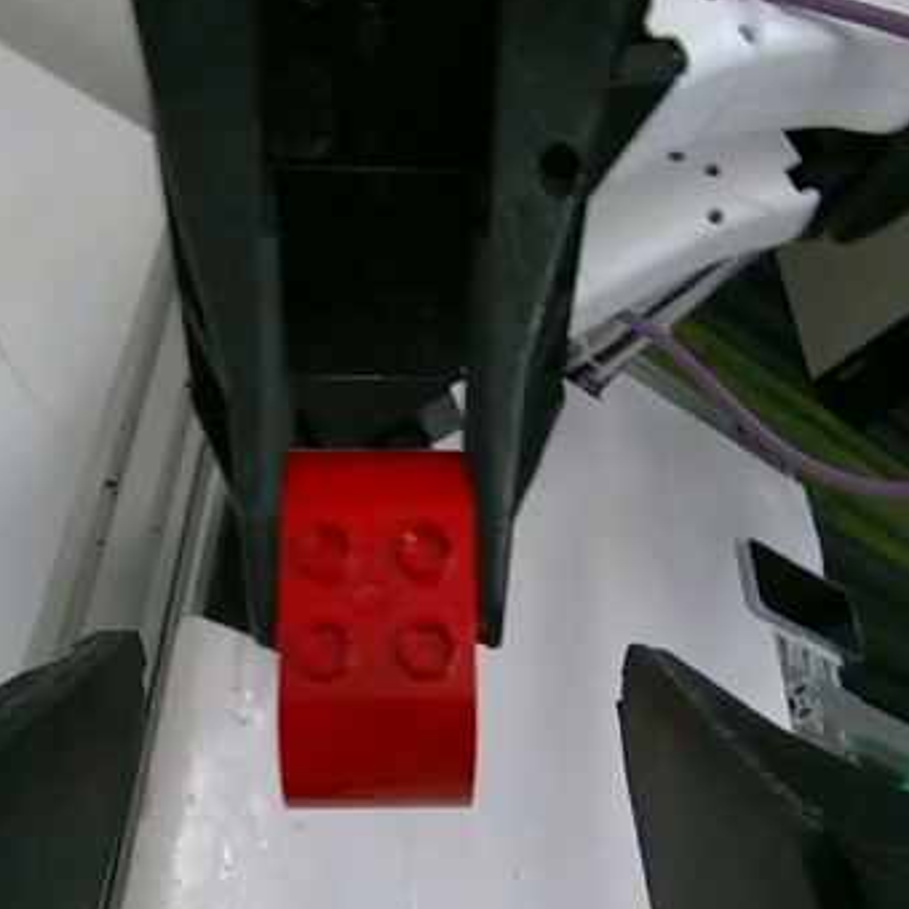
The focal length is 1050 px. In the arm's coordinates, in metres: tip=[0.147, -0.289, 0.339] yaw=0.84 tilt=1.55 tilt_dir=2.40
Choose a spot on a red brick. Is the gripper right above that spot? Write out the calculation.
Red brick: at (378, 659)
Spot straight below the gripper: (304, 720)
Gap right in the picture ~ 0.008 m
Gap up in the picture ~ 0.009 m
Picture right, in the arm's axes = (cos(yaw), sin(yaw)) = (cos(0.84), sin(0.84)) = (0.667, 0.745)
Picture up, in the arm's axes = (-sin(yaw), cos(yaw)) = (-0.745, 0.667)
Move = gap right * picture right + gap up * picture up = 0.008 * (0.667, 0.745) + 0.009 * (-0.745, 0.667) = (-0.001, 0.012) m
Target = tip + move = (0.147, -0.289) + (-0.001, 0.012) = (0.146, -0.277) m
Distance to move = sqrt((-0.001)**2 + 0.012**2) = 0.012 m
Lined up (within 0.02 m)? 0.012 < 0.02, so yes
